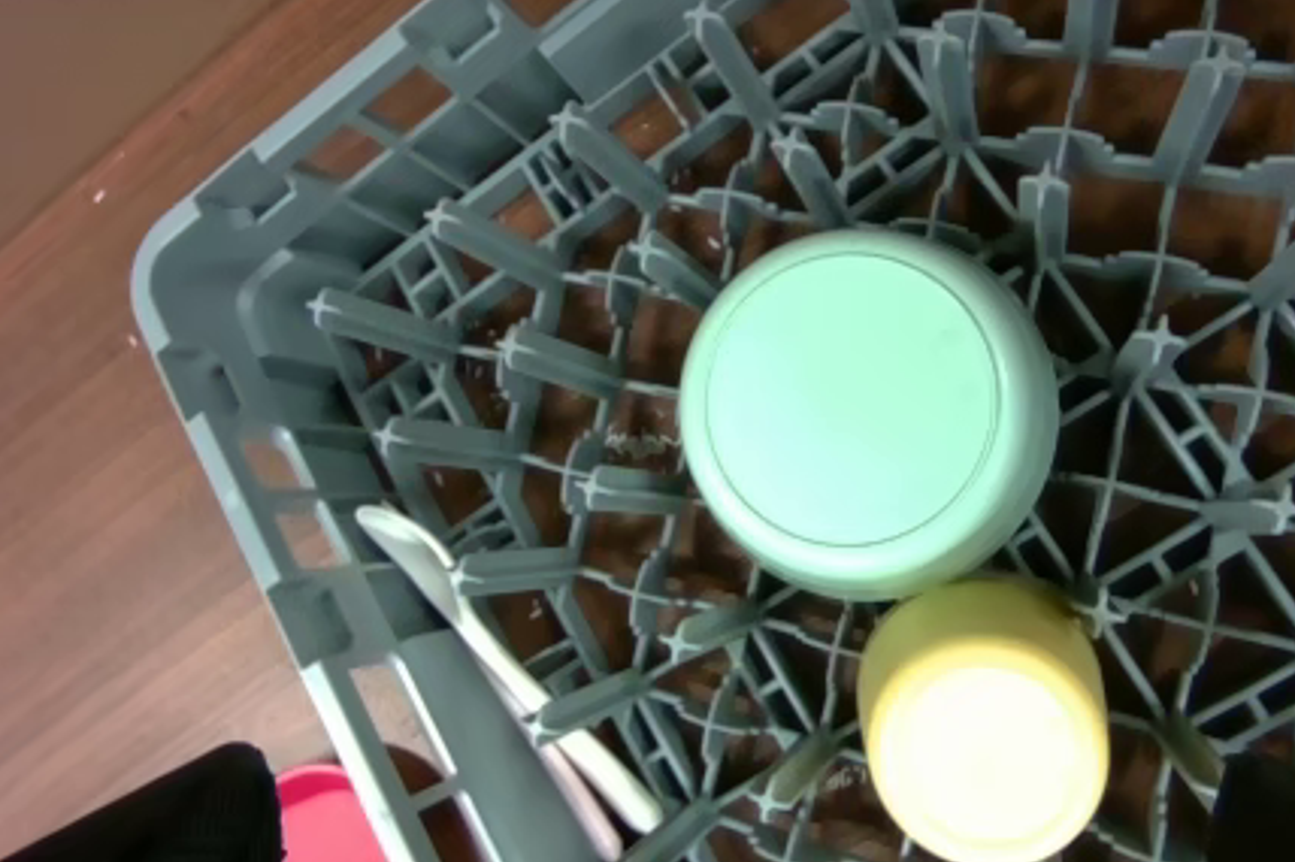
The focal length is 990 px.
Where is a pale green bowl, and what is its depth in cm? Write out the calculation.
Pixel: (869, 376)
Endpoints: (699, 329), (1035, 497)
Span in the image = sqrt((1035 - 699)^2 + (497 - 329)^2) = 376 px
Physical span: about 10.7 cm
Distance from the camera = focal length * physical span / span in the image = 990 * 10.7 / 376 = 28.2 cm
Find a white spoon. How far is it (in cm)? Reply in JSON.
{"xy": [406, 542], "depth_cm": 35.5}
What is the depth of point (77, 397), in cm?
47.9
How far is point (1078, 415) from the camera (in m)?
0.337
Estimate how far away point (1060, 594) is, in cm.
32.3
